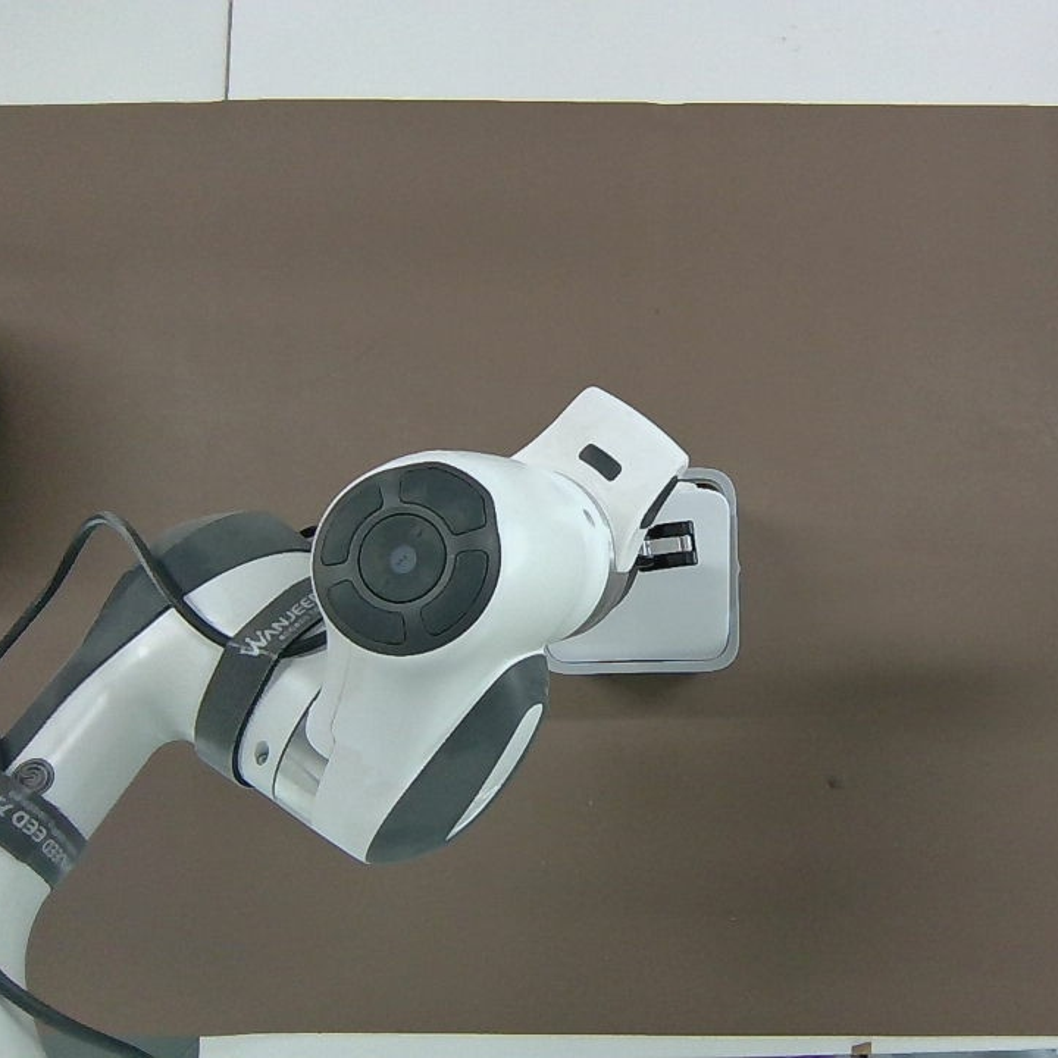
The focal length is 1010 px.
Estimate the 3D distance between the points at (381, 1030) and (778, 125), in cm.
83.5
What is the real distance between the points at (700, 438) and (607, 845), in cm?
35.0
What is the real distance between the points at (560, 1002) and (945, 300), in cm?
67.4
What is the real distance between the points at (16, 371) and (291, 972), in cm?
56.5
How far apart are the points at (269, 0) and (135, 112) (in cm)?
15.7
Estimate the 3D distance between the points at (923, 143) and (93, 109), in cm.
74.2
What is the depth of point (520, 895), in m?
0.821
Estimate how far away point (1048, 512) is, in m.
0.852
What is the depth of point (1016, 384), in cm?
87.4
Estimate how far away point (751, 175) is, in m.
0.888
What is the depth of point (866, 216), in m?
0.887
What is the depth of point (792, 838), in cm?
83.3
